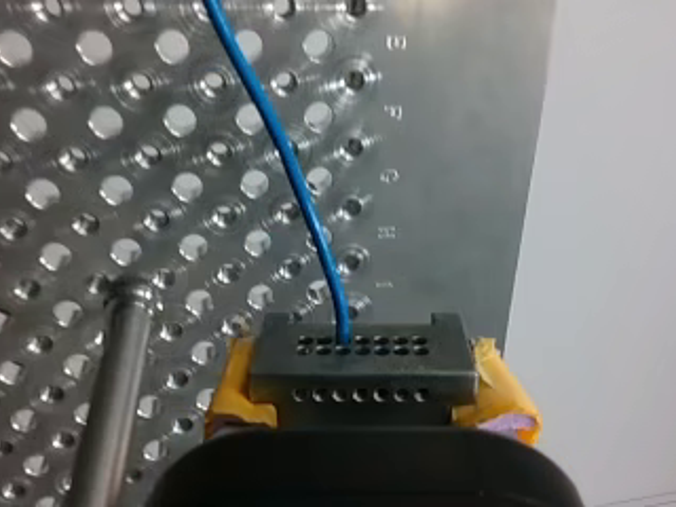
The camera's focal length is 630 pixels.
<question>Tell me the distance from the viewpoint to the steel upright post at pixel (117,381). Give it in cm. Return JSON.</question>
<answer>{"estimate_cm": 16.2}</answer>
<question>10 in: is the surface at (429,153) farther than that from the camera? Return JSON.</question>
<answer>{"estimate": false}</answer>
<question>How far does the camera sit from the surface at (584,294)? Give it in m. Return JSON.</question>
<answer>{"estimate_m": 1.092}</answer>
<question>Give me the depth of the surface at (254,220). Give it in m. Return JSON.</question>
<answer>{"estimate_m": 0.201}</answer>
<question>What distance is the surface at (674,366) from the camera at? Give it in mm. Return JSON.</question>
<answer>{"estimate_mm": 1207}</answer>
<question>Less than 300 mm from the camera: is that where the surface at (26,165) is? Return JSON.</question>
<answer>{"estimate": true}</answer>
